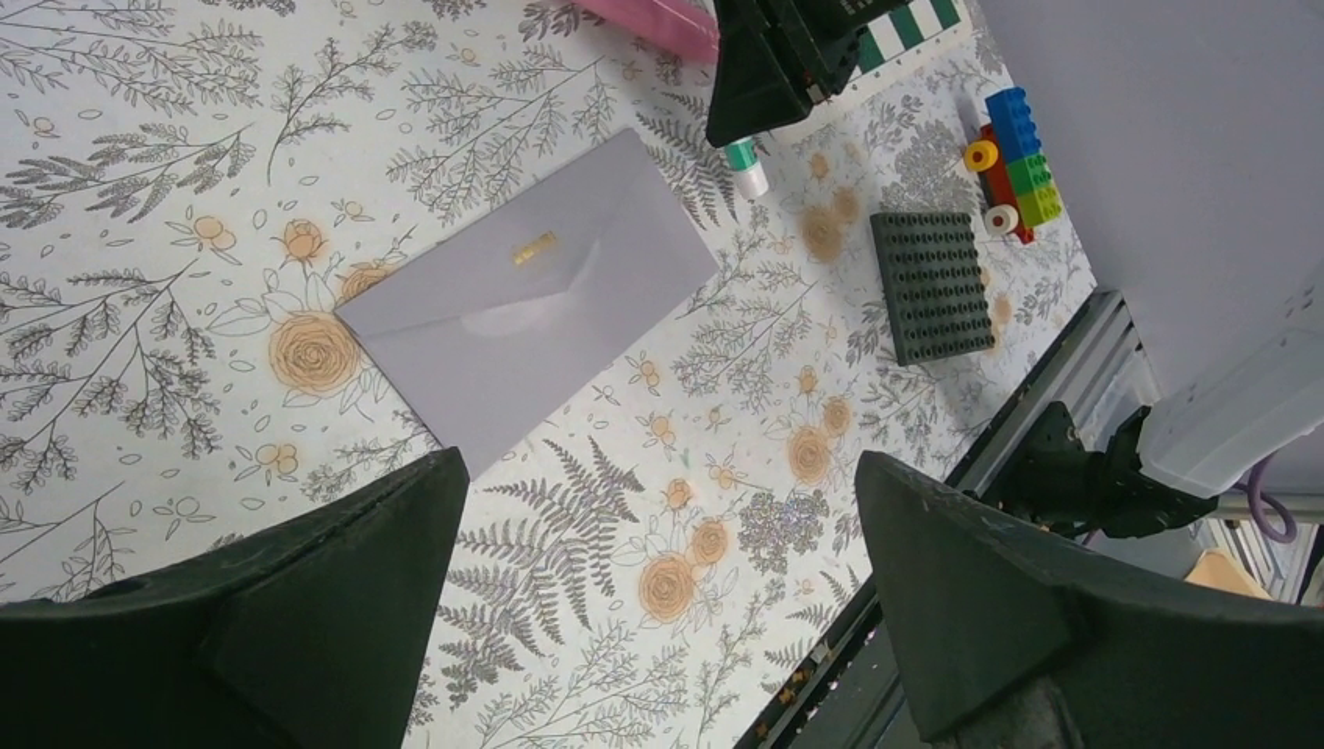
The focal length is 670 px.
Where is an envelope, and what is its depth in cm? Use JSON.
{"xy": [489, 328], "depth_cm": 36.9}
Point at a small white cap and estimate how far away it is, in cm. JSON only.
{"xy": [751, 180], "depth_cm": 46.8}
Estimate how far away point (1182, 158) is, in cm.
67.5
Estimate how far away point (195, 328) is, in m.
0.30
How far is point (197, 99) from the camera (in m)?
0.31
